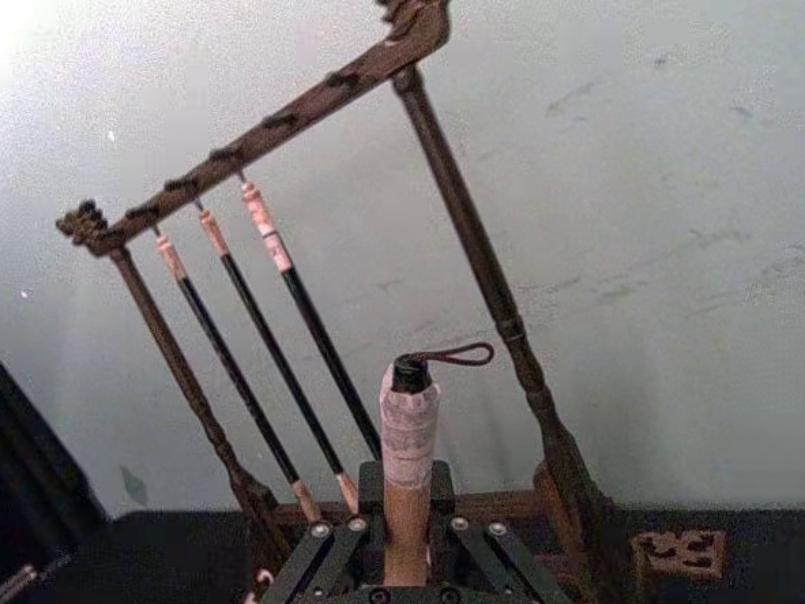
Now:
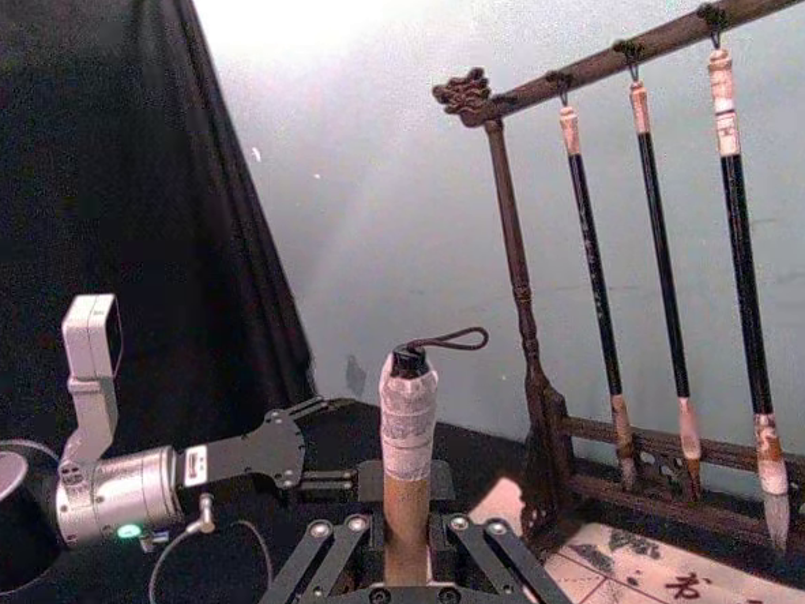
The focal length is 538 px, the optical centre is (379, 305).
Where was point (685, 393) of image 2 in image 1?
[339, 469]
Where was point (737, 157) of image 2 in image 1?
[292, 270]
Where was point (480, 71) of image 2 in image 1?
[91, 204]
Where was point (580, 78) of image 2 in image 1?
[163, 209]
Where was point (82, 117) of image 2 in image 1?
out of view
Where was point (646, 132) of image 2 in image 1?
[226, 254]
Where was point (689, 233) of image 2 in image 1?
[345, 300]
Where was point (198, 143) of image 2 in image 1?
out of view
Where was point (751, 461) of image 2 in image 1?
hidden
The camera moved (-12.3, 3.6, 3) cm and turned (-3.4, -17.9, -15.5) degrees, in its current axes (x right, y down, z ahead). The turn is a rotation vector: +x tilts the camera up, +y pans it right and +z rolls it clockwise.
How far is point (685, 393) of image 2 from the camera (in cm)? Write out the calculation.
In image 1: (339, 469)
Lens distortion: small
Corrected for the turn = (339, 469) rotated by (3.4, 17.9, 15.5) degrees = (468, 443)
Parallax in x = 468 − 685 = -217 px
Pixels from centre = 468 − 379 = 89 px
Depth = (focal length × move right − pixels from centre × move ahead) ÷ parallax = (538 × (-12.3) − 89 × 3) ÷ (-217) = (-6617.4 − 267) ÷ (-217) = -6884.4 ÷ (-217) = 31.7 cm
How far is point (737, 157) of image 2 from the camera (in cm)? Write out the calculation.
In image 1: (292, 270)
Lens distortion: small
Corrected for the turn = (292, 270) rotated by (3.4, 17.9, 15.5) degrees = (477, 239)
Parallax in x = 477 − 737 = -260 px
Pixels from centre = 477 − 379 = 98 px
Depth = (focal length × move right − pixels from centre × move ahead) ÷ parallax = (538 × (-12.3) − 98 × 3) ÷ (-260) = (-6617.4 − 294) ÷ (-260) = -6911.4 ÷ (-260) = 26.6 cm
